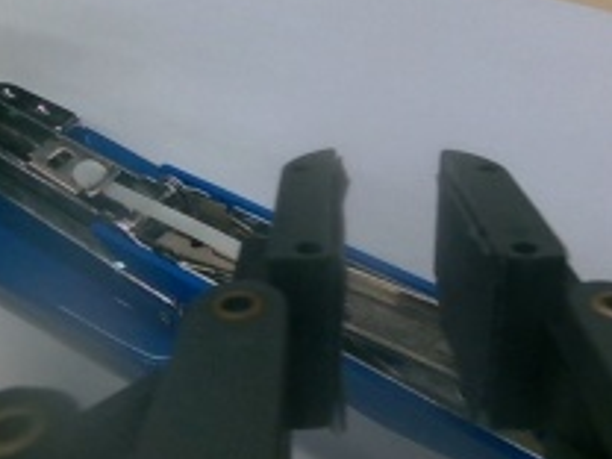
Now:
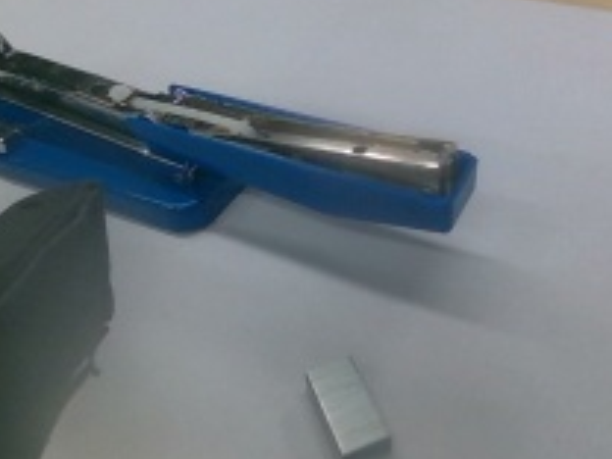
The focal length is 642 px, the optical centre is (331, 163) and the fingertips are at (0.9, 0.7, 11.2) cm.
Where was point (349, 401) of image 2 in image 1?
out of view
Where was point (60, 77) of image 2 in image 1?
[12, 133]
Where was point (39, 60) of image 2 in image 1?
out of view
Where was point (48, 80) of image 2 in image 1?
out of view
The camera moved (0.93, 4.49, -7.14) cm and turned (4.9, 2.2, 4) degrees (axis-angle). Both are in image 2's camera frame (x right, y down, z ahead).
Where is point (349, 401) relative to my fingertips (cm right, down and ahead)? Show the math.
In image 1: out of view, so can't triangulate
Depth by eye ≈ 15.4 cm
Right of the camera = (x - centre x) × depth / focal length = (349 - 331) × 15.4 / 642 = 0.4 cm
Down from the camera = (y - centre y) × depth / focal length = (401 - 163) × 15.4 / 642 = 5.7 cm
Offset = (right, down, depth) - fingertips = (0.4, 5.7, 15.4) - (0.9, 0.7, 11.2) = (-0.5, 5.0, 4.2) cm
If I closed now, would that point be between the fingertips? no
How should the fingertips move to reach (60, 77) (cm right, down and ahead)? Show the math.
In image 1: (12, 133)
Lens distortion: small
Corrected for the turn = (12, 133) rotated by (-4.9, -2.2, -4) degrees = (-19, 212)
Shift in y = 212 - 77 = 135 px
Pixels from centre = 212 - 163 = 49 px
Depth = (focal length × move down - pixels from centre × move ahead) / shift = (642 × 4.49 - 49 × (-7.14)) / 135 = (2882.58 - (-349.86)) / 135 = 3232.44 / 135 = 23.9 cm
Right of the camera = (x - centre x) × depth / focal length = (60 - 331) × 23.9 / 642 = -10.1 cm
Down from the camera = (y - centre y) × depth / focal length = (77 - 163) × 23.9 / 642 = -3.2 cm
Offset = (right, down, depth) - fingertips = (-10.1, -3.2, 23.9) - (0.9, 0.7, 11.2) = (-11.0, -3.9, 12.7) cm
If I closed now, would that point be between the fingertips? no
